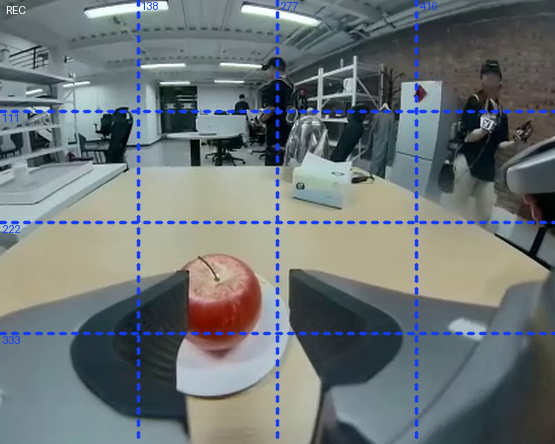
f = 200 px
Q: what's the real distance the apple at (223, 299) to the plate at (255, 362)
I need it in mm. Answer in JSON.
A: {"result_mm": 71}
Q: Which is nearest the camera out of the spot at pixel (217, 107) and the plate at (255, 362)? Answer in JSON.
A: {"result": "plate at (255, 362)"}
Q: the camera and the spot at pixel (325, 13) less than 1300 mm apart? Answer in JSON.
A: {"result": false}
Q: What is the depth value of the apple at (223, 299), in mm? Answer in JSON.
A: {"result_mm": 137}
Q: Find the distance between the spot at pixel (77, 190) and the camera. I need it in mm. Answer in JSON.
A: {"result_mm": 376}
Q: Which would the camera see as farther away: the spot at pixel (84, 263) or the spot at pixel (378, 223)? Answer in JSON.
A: {"result": "spot at pixel (378, 223)"}
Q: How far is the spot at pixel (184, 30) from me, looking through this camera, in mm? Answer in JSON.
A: {"result_mm": 2379}
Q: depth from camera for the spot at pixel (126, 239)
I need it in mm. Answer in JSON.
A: {"result_mm": 272}
